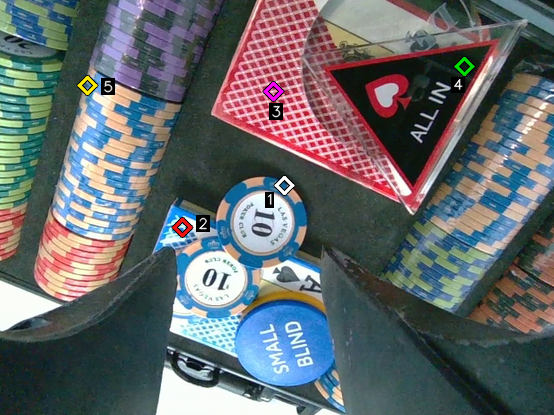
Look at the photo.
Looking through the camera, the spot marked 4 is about 12.8 cm away.
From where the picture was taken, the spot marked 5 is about 13.8 cm away.
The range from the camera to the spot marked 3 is 14.4 cm.
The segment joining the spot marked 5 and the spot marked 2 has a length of 6.8 cm.
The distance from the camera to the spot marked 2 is 16.2 cm.
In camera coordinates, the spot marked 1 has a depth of 16.0 cm.
